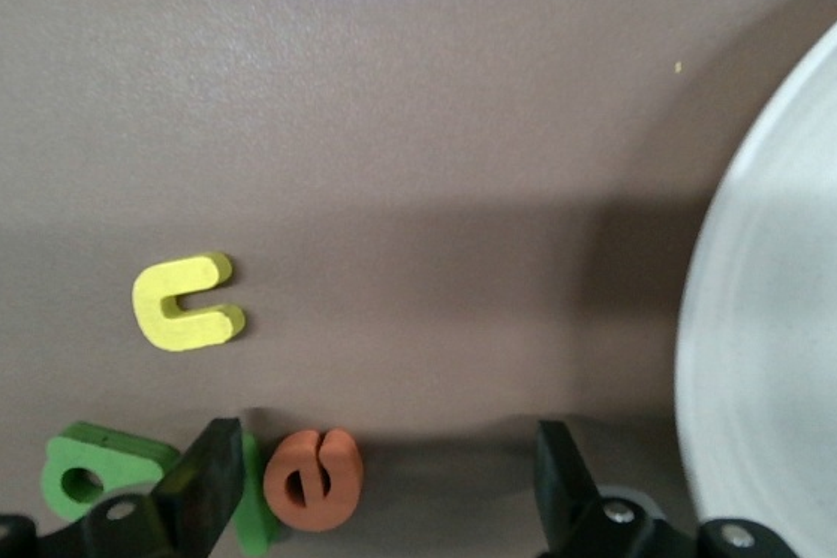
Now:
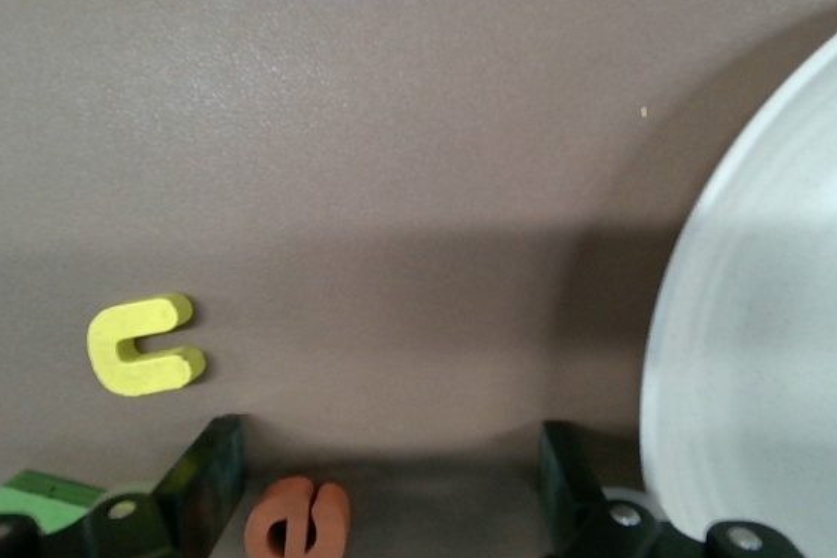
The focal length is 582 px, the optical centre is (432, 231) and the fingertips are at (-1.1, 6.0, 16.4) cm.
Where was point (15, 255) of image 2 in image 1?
[60, 216]
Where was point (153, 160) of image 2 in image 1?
[191, 121]
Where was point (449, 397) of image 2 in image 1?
[475, 363]
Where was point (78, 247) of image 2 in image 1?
[121, 207]
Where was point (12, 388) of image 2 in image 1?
[63, 344]
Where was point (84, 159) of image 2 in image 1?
[124, 121]
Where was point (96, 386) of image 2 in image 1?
[142, 342]
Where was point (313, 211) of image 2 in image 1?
[348, 170]
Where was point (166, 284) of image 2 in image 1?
[206, 244]
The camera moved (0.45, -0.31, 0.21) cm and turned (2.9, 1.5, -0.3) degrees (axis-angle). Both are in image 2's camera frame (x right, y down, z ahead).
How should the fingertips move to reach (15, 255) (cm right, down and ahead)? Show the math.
Match in image 1: (60, 216)
Lens distortion: small
Corrected for the turn = (60, 216) rotated by (-2.9, -1.5, 0.3) degrees = (38, 243)
Parallax in x = 38 − 15 = 23 px
Pixels from centre = 38 − 432 = -394 px
Depth = (focal length × move right − pixels from centre × move ahead) ÷ parallax = (582 × 0.45 − (-394) × 0.21) ÷ 23 = (261.9 − (-82.74)) ÷ 23 = 344.64 ÷ 23 = 15.0 cm
Right of the camera ≈ -10.9 cm
Down from the camera ≈ 0.6 cm
Offset = (right, down, depth) − fingertips = (-10.9, 0.6, 15.0) − (-1.1, 6.0, 16.4) = (-9.8, -5.4, -1.4) cm
Would the fingertips close on that exact spot? no
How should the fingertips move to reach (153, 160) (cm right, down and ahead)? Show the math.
Match in image 1: (191, 121)
Lens distortion: small
Corrected for the turn = (191, 121) rotated by (-2.9, -1.5, 0.3) degrees = (176, 149)
Parallax in x = 176 − 153 = 23 px
Pixels from centre = 176 − 432 = -256 px
Depth = (focal length × move right − pixels from centre × move ahead) ÷ parallax = (582 × 0.45 − (-256) × 0.21) ÷ 23 = (261.9 − (-53.76)) ÷ 23 = 315.66 ÷ 23 = 13.7 cm
Right of the camera = (x − centre x) × depth ÷ focal length = (153 − 432) × 13.7 ÷ 582 = -6.6 cm
Down from the camera = (y − centre y) × depth ÷ focal length = (160 − 231) × 13.7 ÷ 582 = -1.7 cm
Offset = (right, down, depth) − fingertips = (-6.6, -1.7, 13.7) − (-1.1, 6.0, 16.4) = (-5.5, -7.7, -2.7) cm
Would the fingertips close on that exact spot? no
